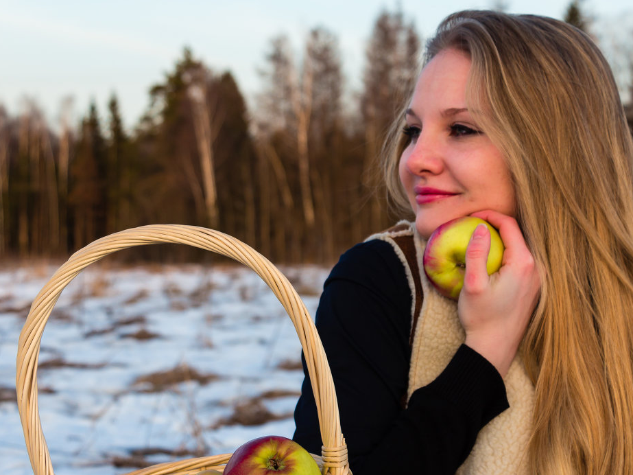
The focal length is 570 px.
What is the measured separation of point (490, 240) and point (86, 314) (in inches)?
249

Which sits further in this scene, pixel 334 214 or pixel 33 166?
pixel 33 166

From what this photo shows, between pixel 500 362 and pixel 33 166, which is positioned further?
pixel 33 166

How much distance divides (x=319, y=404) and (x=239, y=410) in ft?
8.56

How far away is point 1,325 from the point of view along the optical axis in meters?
6.01

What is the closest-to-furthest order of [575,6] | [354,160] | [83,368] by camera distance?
[83,368] < [575,6] < [354,160]

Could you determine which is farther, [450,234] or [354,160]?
[354,160]

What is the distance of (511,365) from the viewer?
1442 millimetres

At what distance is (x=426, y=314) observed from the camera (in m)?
1.47

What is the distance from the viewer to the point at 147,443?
306cm

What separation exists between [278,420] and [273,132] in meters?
18.9

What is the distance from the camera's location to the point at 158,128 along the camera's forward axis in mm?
24357

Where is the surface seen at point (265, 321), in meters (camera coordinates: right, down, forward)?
(-0.60, 0.99, 6.63)

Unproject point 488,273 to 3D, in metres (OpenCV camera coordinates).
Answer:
(0.42, 0.09, 1.40)

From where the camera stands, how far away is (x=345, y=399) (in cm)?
133

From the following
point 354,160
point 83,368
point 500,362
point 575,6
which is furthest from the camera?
point 354,160

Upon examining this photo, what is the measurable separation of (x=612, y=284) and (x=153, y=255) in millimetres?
18598

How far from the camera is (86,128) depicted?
89.6 ft

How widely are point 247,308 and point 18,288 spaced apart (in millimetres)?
4274

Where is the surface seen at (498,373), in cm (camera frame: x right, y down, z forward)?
(41, 31, 130)

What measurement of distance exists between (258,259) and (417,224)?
610 mm

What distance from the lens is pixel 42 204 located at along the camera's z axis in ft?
99.2

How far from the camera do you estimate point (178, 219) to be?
2131 cm
